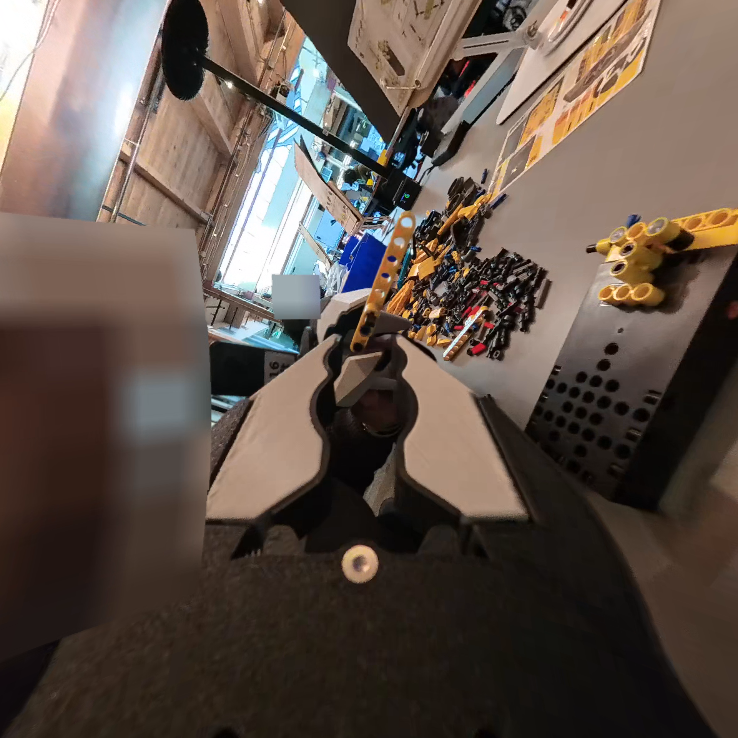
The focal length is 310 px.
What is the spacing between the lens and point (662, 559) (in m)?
0.120

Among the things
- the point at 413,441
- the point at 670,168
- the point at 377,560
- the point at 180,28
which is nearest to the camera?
the point at 377,560

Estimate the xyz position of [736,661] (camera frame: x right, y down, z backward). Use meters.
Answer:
(0.114, 0.091, -0.096)

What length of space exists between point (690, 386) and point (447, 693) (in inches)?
5.56

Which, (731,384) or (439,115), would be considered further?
(439,115)

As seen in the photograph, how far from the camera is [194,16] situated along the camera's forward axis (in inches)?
56.86

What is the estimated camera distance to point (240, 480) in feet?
0.231

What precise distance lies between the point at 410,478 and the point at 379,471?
336mm

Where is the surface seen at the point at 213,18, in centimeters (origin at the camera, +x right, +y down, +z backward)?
(-202.0, -455.1, -402.2)

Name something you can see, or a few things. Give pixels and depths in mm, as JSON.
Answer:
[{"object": "grey table", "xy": [559, 191], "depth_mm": 274}, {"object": "black block", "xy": [623, 379], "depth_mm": 133}, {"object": "beam", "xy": [389, 271], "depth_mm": 137}]

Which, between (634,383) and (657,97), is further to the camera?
(657,97)

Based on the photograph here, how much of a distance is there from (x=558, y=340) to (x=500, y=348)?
5.6 cm

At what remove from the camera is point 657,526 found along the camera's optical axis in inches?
4.95

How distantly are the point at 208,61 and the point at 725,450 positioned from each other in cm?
231.5

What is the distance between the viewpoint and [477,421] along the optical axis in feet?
0.287

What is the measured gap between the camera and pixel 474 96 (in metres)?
0.713

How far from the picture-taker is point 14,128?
178.6cm

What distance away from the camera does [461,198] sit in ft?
1.582
